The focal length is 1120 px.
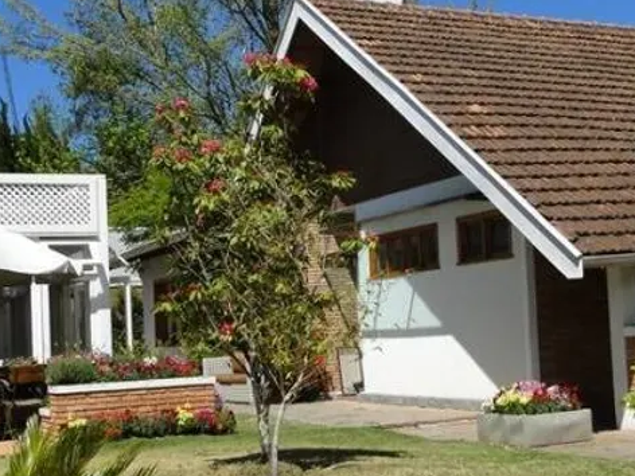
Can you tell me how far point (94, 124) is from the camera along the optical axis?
3513 centimetres

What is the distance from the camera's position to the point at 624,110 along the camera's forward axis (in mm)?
16163

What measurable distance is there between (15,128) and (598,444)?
2824cm

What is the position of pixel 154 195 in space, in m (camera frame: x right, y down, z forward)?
(-4.02, -1.04, 27.73)

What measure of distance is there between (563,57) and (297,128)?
489 centimetres

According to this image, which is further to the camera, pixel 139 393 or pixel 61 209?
pixel 61 209

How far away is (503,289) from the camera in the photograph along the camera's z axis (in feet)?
50.5

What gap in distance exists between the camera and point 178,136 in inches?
372

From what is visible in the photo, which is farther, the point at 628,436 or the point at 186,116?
the point at 628,436

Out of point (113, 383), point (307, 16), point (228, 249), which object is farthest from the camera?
point (307, 16)

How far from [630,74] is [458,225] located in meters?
3.97

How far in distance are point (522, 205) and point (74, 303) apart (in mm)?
10565

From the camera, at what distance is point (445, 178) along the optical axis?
16412mm

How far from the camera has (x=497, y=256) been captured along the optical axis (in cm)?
1560

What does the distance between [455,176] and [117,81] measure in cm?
1954

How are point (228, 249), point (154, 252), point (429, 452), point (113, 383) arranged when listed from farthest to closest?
point (154, 252) → point (113, 383) → point (429, 452) → point (228, 249)

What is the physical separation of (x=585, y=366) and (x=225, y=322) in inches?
288

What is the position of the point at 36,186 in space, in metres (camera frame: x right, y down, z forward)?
(-4.85, -0.89, 19.55)

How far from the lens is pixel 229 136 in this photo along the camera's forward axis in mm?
9360

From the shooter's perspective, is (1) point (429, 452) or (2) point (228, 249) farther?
(1) point (429, 452)

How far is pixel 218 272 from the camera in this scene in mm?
8720

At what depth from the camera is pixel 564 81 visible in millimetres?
16861

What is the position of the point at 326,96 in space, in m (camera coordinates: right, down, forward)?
(0.16, -2.49, 19.76)
